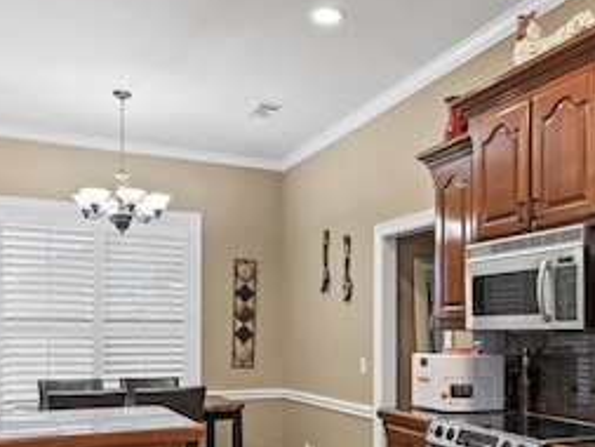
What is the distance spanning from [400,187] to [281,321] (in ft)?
7.72

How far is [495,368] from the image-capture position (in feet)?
11.7

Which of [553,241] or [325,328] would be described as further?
[325,328]

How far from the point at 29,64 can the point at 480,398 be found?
3.40 metres

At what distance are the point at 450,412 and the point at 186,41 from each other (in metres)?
2.55

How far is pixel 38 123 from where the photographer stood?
615 centimetres

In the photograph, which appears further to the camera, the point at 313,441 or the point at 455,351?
the point at 313,441

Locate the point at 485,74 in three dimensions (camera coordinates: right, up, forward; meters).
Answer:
(1.07, 0.83, 4.14)

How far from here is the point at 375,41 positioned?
4.30 m

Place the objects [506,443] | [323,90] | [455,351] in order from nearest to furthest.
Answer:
[506,443] < [455,351] < [323,90]

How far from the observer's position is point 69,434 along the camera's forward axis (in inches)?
114

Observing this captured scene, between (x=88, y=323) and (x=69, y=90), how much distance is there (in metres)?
1.99

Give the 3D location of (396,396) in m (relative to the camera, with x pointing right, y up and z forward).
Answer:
(0.71, -1.23, 5.02)

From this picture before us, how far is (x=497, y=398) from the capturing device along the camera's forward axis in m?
3.57

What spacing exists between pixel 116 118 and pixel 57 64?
1.12 meters

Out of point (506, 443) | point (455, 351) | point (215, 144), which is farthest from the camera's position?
point (215, 144)

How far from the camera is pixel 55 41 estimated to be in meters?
4.48

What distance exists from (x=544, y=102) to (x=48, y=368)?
4620 millimetres

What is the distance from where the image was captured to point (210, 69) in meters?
4.79

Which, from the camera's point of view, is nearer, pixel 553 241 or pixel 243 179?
pixel 553 241

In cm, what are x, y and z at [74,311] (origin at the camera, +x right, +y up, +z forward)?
(-182, -76, 624)

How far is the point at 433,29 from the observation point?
4.11m

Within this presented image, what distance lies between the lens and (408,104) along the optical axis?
4999 mm
